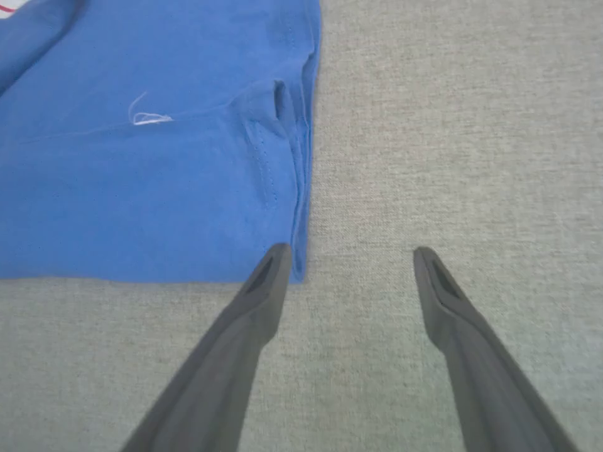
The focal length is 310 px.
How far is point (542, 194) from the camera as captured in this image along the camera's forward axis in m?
0.12

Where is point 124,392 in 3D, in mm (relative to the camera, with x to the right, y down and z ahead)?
(-93, 88, 172)

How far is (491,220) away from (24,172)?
0.852 feet

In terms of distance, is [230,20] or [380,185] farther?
[230,20]

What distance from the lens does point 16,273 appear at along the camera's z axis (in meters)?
0.20

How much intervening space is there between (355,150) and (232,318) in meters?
0.10

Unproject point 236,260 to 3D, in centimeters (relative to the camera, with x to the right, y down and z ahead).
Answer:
(-3.0, 1.6, 15.0)

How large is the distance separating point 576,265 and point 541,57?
0.323ft

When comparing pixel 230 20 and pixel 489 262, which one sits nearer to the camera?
pixel 489 262

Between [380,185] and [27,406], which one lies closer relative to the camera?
[380,185]

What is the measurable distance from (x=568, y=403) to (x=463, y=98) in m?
0.14

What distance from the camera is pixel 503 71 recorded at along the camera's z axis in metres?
0.14

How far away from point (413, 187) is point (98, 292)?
0.590ft

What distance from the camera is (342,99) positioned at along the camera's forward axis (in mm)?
158

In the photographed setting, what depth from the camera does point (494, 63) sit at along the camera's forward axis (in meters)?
0.14

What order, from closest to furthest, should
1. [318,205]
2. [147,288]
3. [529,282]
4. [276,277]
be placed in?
1. [276,277]
2. [529,282]
3. [318,205]
4. [147,288]

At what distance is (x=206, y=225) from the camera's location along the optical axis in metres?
0.16

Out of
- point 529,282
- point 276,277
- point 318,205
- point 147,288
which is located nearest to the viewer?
point 276,277

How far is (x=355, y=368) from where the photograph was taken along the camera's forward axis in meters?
0.13

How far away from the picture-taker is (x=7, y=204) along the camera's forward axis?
200mm

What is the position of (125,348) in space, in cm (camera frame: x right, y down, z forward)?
(-9.3, 6.6, 17.4)

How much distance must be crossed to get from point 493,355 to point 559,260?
0.271ft

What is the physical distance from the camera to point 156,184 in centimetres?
17.5
